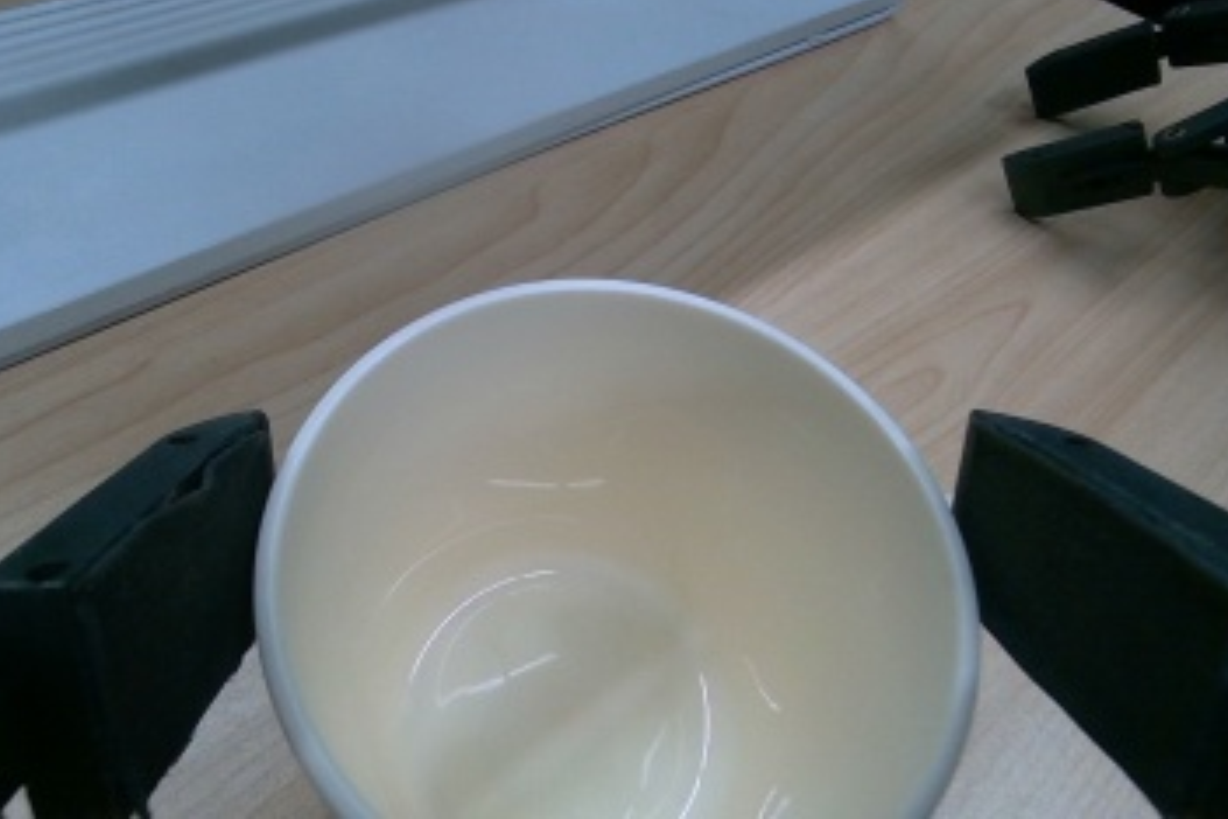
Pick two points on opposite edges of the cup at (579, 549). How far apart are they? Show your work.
Actual size: about 8.0 cm
Endpoints: (260, 549), (963, 549)
Apparent size = 963 - 260 = 703 px
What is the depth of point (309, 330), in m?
0.22
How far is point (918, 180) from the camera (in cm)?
28.0
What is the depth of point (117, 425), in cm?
19.5
